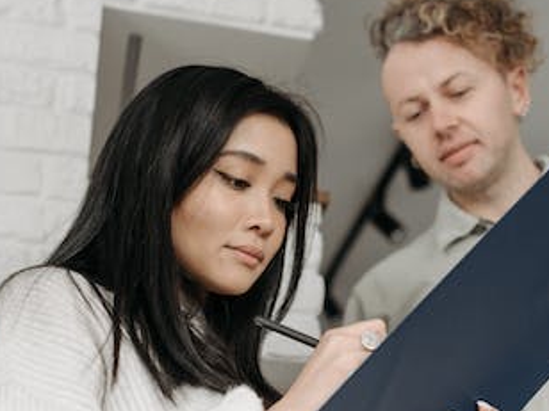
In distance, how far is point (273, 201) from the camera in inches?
43.3

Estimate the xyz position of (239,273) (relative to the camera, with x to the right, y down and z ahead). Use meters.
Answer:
(-0.04, 0.07, 1.06)

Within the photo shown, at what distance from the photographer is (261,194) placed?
1072 millimetres

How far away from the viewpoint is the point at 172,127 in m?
1.06

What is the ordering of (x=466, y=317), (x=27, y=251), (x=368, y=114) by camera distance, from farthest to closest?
(x=368, y=114)
(x=27, y=251)
(x=466, y=317)

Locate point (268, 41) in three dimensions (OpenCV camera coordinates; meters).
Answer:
(-0.01, -0.32, 1.92)

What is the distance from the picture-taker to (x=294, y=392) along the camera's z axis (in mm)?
845

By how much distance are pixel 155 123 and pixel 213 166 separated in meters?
0.08

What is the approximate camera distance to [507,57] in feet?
5.51

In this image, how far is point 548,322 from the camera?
3.23 ft

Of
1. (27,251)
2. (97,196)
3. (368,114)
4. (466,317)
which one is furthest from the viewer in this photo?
(368,114)

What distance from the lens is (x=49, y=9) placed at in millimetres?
1789

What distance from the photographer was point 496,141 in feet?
5.08

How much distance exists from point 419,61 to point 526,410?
0.62 m

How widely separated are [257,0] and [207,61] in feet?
0.58

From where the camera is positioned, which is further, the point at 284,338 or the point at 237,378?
the point at 284,338

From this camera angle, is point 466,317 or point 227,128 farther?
point 227,128

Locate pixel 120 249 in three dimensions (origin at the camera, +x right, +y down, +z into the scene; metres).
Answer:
(-0.16, 0.05, 1.01)

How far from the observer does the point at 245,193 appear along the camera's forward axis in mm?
1069

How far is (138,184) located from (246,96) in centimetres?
17

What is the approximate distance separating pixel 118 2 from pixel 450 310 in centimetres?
118

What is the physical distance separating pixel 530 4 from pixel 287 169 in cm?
214

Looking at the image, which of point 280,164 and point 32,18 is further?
point 32,18
